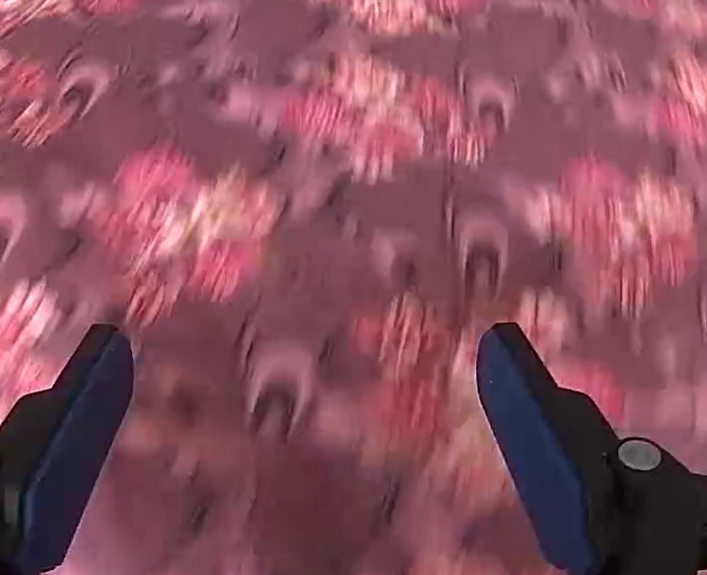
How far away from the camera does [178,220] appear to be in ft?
0.543

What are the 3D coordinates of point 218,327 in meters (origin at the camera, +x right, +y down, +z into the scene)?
(-0.034, 0.011, 0.153)

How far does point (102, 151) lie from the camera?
171mm

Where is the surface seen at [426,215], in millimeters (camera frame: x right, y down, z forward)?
(21, -21, 175)

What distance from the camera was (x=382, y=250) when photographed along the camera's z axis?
6.63 inches

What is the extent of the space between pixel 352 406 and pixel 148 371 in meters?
0.051

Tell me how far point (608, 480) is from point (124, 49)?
0.653 ft

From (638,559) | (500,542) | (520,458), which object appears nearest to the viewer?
(638,559)

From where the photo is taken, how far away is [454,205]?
0.176 m

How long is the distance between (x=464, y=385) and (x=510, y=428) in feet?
0.180

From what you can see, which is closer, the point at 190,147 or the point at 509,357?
the point at 509,357

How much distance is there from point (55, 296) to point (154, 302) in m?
0.027

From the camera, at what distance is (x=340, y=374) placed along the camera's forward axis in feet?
0.497

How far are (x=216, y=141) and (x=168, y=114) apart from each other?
0.020 m

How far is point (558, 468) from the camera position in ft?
0.269

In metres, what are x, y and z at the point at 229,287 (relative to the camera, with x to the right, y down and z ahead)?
(-0.033, 0.000, 0.159)

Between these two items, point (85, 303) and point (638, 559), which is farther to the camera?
point (85, 303)

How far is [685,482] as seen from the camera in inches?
2.86

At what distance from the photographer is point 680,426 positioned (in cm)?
15.0

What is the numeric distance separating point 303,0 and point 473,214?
113 millimetres

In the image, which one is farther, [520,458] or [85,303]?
[85,303]

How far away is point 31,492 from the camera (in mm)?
70

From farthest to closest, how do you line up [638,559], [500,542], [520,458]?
1. [500,542]
2. [520,458]
3. [638,559]
